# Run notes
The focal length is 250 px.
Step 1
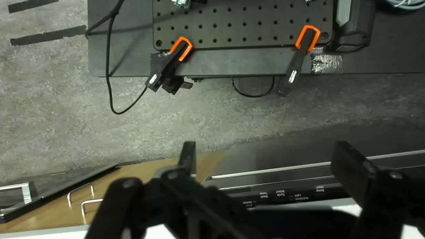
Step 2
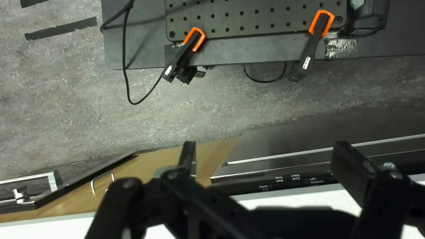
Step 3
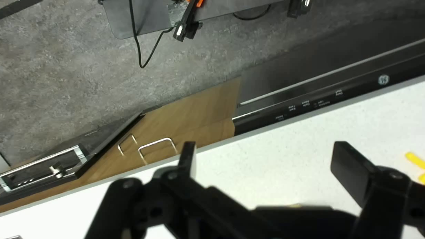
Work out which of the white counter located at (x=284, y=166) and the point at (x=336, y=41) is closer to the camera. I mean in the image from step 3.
the white counter located at (x=284, y=166)
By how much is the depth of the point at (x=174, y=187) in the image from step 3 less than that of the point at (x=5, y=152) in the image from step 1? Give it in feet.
4.9 feet
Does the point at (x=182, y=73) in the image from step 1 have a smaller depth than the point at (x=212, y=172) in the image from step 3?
yes
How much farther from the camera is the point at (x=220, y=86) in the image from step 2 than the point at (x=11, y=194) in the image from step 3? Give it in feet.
1.4 feet
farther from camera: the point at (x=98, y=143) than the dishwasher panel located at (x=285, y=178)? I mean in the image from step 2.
yes
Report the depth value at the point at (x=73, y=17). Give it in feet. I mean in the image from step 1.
4.7 feet
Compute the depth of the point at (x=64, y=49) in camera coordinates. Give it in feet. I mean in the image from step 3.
4.8 feet
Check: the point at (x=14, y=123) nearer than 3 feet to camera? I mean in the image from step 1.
no
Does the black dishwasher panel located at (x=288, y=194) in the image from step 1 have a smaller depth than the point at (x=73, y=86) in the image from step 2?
yes
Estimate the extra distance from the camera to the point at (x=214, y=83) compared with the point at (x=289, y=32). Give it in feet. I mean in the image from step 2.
3.0 feet
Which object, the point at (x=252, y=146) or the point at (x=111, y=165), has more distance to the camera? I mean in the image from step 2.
the point at (x=111, y=165)
